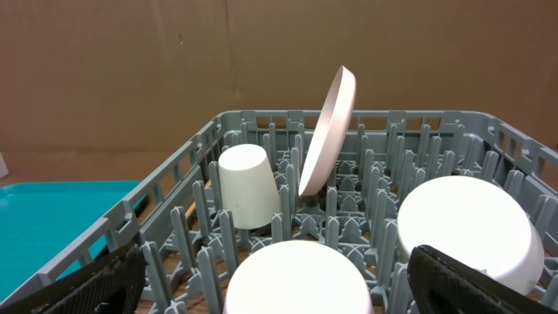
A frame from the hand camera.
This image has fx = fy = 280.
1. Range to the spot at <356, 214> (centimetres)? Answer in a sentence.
The depth is 39.3 cm.
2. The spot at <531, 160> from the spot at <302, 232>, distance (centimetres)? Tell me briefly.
Just about 31.5 cm.
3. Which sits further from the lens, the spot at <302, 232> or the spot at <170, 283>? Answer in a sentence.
The spot at <302, 232> is deeper.
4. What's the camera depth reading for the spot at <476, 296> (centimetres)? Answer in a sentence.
I'd estimate 6.4 cm.
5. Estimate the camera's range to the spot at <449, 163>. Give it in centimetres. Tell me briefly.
46.1 cm or so.
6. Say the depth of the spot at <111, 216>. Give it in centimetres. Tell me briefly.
Close to 27.5 cm.
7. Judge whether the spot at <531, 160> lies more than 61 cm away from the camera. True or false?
false
